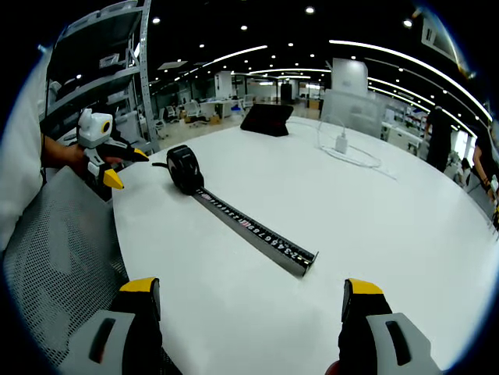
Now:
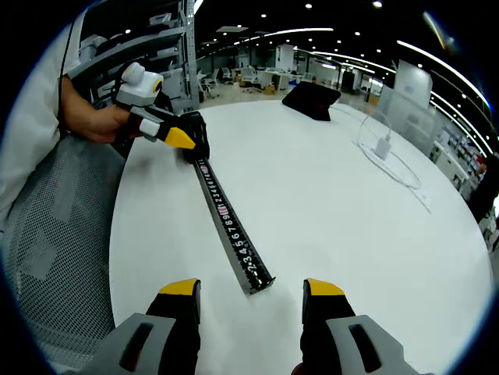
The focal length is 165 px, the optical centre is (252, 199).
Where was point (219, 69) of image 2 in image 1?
[164, 109]
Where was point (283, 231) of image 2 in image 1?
[297, 224]
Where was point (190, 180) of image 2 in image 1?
[195, 208]
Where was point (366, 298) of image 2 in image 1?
[379, 248]
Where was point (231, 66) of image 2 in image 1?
[175, 103]
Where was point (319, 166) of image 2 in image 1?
[297, 171]
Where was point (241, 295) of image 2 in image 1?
[294, 281]
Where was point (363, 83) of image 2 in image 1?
[301, 91]
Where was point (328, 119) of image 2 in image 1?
[287, 133]
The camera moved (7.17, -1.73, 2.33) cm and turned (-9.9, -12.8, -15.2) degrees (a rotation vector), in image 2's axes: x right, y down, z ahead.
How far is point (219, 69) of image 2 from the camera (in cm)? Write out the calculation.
Same point in image 1: (164, 109)
Lens distortion: too large to triangulate
Estimated depth: about 396.1 cm
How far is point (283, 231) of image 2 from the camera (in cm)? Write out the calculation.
Same point in image 1: (297, 224)
Lens distortion: small
With the camera's turn undone = (297, 224) rotated by (9.9, 12.8, 15.2) degrees = (333, 213)
Shift in x = 333 - 283 = 50 px
Pixels from centre = 333 - 252 = 81 px
Depth = (focal length * move right - pixels from centre * move ahead) / shift = (165 * 7.17 - 81 * 2.33) / 50 = (1183.05 - 188.73) / 50 = 994.32 / 50 = 19.9 cm
